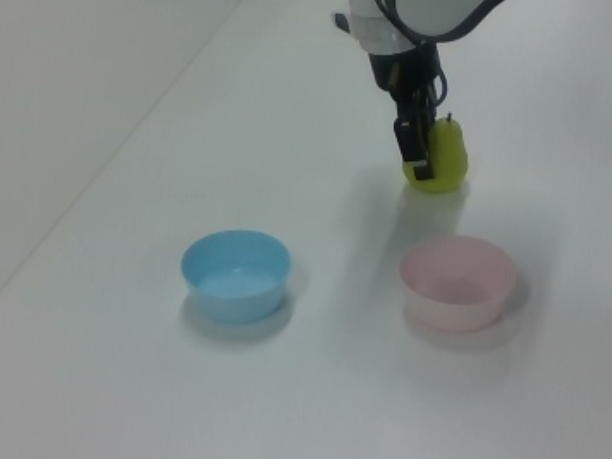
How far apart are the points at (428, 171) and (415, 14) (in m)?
0.28
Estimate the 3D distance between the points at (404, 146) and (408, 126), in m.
0.03
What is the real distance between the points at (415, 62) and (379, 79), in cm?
5.0
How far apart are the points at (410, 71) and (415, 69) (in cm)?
0.6
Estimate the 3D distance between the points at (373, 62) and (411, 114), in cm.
7.1
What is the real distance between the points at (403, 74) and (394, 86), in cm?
1.9
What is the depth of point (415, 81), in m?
1.14
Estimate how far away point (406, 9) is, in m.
0.97
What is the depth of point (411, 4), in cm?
96.6
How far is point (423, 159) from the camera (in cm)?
117.5
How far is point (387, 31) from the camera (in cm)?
110.1
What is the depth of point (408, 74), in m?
1.14
